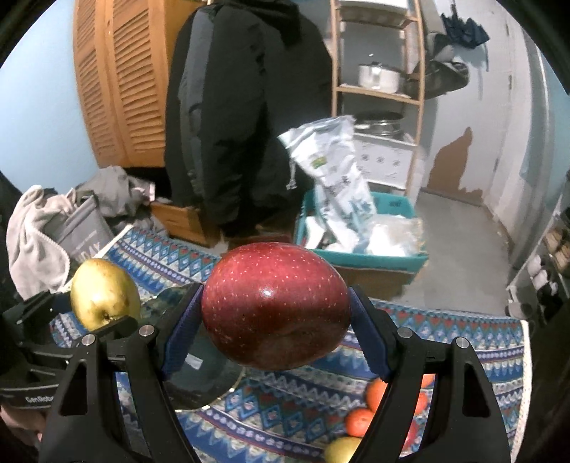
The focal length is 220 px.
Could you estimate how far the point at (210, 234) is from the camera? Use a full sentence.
Looking through the camera, the point at (210, 234) is about 1001 mm away.
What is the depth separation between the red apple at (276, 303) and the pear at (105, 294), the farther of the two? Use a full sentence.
Measured from the camera, the pear at (105, 294) sits behind the red apple at (276, 303) by 35 mm.
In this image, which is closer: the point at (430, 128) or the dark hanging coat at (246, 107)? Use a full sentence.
Out of the point at (430, 128) and the dark hanging coat at (246, 107), closest to the camera is the dark hanging coat at (246, 107).
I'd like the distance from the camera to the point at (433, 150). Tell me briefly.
The depth of the point at (433, 150) is 1185 mm.
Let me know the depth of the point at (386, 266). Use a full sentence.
Along the camera's viewing axis, the point at (386, 266) is 504 mm out.
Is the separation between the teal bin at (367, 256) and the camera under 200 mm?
no
